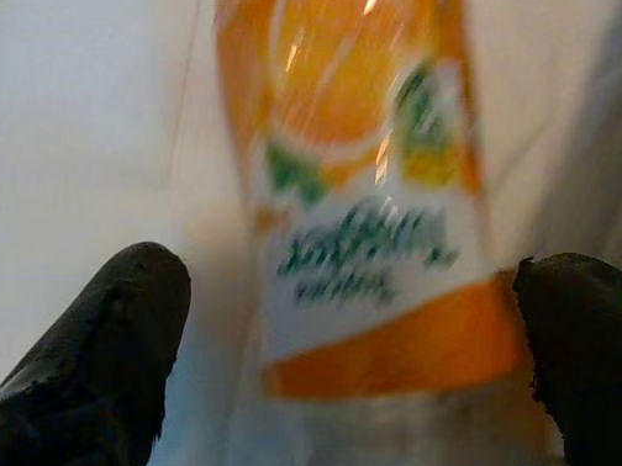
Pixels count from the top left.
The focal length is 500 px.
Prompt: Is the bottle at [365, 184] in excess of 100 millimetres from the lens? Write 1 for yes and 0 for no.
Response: 0

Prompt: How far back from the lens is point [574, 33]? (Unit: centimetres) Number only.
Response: 14

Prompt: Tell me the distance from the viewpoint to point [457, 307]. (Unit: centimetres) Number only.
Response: 9

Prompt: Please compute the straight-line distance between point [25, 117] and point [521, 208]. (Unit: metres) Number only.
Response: 0.13

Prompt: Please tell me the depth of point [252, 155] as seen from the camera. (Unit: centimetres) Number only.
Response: 9

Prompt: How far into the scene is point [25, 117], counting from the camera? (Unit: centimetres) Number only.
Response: 13

